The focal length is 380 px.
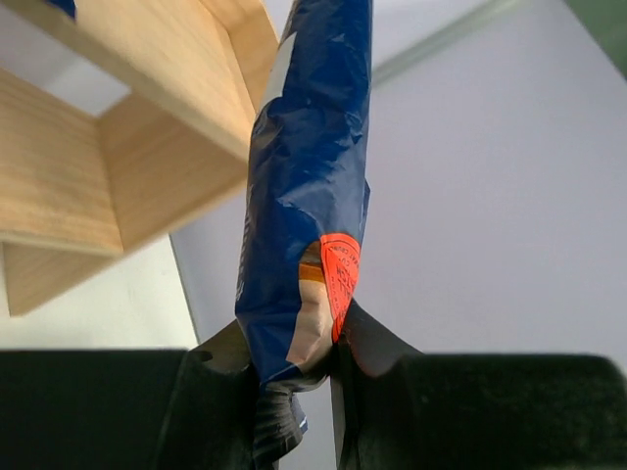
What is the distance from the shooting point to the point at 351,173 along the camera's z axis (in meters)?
0.101

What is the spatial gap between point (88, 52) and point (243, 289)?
0.658ft

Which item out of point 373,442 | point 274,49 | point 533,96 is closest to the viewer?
point 373,442

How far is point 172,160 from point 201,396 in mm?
438

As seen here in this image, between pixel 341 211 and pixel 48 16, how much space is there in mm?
193

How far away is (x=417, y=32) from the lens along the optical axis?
2.507 feet

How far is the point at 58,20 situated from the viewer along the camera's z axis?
18.9 cm

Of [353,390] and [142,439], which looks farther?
[353,390]

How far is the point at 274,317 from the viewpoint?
0.085 meters

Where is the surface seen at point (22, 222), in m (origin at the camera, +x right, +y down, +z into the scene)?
(-0.273, -0.015, 0.351)

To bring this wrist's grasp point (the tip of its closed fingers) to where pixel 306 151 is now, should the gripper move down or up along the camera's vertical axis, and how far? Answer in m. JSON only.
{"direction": "up", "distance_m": 0.042}

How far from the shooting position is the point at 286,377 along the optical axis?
3.14 inches

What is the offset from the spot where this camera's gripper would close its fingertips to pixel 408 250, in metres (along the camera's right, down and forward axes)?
(0.186, 0.004, 0.608)

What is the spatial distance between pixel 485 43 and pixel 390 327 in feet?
1.949

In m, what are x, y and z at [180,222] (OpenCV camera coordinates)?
(-0.153, -0.018, 0.433)

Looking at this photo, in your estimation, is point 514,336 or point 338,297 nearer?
point 338,297

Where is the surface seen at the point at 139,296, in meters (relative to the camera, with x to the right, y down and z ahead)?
(-0.336, 0.110, 0.727)

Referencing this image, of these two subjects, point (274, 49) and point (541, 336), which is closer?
point (274, 49)

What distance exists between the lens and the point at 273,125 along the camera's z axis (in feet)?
0.339

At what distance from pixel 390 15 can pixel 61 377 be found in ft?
2.638

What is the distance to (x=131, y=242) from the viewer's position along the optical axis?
1.468 ft

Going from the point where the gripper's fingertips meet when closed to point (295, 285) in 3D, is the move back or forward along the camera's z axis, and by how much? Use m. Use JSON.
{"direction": "back", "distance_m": 0.063}

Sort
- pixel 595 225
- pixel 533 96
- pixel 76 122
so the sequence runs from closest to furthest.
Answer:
1. pixel 76 122
2. pixel 595 225
3. pixel 533 96

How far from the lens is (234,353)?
0.077 m

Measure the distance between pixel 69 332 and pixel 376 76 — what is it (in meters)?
0.741

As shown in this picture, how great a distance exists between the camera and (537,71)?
707 millimetres

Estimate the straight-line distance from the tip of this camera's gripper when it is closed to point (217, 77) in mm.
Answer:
276
